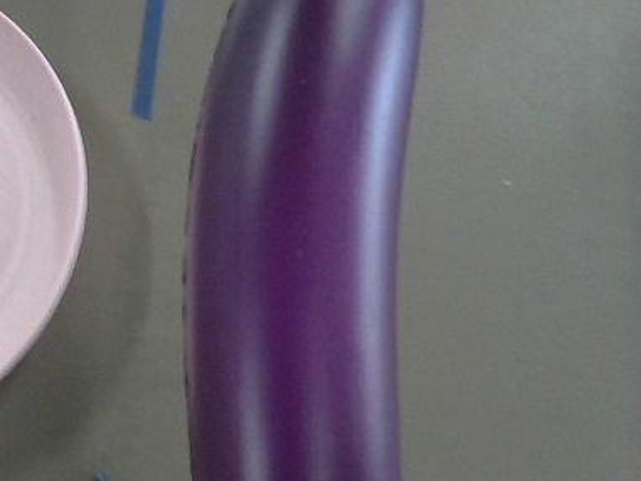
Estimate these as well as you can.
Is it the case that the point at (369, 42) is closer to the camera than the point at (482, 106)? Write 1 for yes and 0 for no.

1

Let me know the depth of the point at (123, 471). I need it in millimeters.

342 mm

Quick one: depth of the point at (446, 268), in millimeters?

394 mm

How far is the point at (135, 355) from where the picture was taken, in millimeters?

357 mm

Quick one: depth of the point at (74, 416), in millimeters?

346 mm

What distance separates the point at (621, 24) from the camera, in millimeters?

450 mm

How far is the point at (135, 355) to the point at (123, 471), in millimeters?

53 mm

